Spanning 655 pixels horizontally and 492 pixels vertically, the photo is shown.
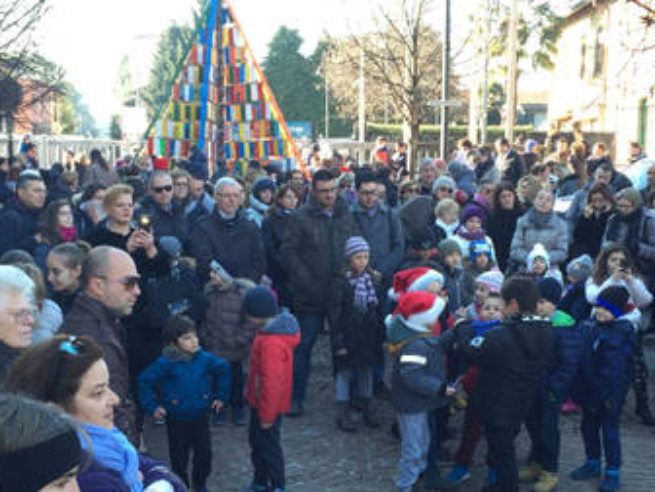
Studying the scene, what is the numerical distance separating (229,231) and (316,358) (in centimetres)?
248

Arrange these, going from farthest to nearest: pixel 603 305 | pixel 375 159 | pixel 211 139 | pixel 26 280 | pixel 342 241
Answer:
pixel 375 159
pixel 211 139
pixel 342 241
pixel 603 305
pixel 26 280

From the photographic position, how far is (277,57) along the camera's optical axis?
70337 mm

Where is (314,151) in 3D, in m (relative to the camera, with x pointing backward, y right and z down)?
(-21.57, -0.31, -2.32)

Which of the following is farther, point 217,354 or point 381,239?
point 381,239

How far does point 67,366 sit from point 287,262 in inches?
190

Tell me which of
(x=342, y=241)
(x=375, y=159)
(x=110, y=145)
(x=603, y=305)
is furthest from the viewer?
(x=110, y=145)

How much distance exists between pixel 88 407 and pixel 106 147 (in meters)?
26.8

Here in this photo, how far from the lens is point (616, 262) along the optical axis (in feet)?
22.3

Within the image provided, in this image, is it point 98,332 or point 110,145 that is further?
point 110,145

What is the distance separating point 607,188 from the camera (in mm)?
9381

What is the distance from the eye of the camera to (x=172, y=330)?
5.39 metres

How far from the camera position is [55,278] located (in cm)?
561

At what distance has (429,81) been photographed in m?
35.4

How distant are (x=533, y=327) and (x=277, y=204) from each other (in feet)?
14.1

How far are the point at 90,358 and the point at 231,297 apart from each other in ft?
12.8

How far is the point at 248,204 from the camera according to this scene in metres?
10.5

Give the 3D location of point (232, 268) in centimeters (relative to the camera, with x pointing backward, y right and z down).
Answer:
(-774, -84, 20)

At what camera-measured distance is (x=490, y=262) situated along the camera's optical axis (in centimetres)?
819

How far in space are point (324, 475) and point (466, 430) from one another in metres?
1.09

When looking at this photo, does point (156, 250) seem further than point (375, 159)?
No

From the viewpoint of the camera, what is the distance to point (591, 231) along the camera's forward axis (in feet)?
30.9

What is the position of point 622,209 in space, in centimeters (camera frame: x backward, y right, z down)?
(-896, 303, -37)
